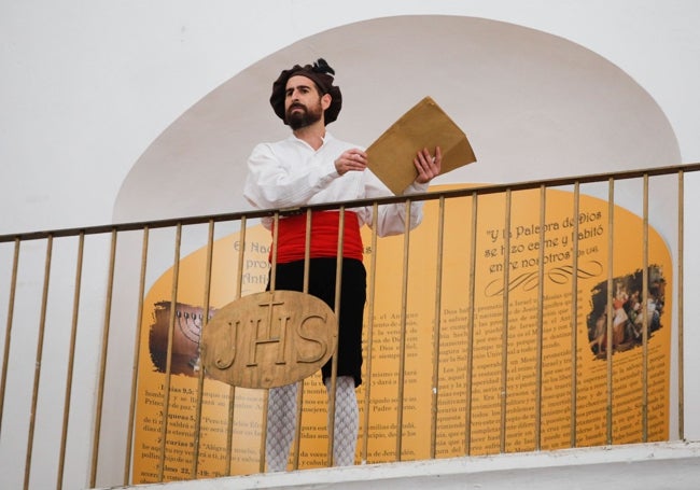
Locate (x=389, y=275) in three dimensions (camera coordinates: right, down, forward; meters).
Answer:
(0.20, 0.16, 9.37)

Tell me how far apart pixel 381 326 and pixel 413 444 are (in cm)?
64

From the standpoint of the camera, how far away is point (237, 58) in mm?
9117

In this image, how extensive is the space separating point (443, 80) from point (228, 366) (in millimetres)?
2552

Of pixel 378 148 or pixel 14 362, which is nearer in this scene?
pixel 378 148

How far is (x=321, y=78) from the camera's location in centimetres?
779

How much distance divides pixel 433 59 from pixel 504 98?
41 centimetres

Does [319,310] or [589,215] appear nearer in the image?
[319,310]

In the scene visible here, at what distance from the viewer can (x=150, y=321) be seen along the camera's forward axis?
30.8 feet

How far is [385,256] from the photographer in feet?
30.9

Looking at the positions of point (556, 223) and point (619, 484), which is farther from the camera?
point (556, 223)

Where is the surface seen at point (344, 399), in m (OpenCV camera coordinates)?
(-0.02, 0.62, 7.30)

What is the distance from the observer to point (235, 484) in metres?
6.91

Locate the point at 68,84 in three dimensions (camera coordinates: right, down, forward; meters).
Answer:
(-1.44, -0.82, 9.27)

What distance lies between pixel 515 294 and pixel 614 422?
84 centimetres

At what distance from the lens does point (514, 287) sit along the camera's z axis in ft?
29.5

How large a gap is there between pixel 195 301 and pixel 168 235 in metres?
0.39

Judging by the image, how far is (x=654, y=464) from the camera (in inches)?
253

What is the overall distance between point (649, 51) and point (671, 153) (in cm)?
52

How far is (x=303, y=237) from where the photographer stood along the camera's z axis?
24.2ft

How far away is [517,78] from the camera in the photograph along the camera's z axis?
905 cm
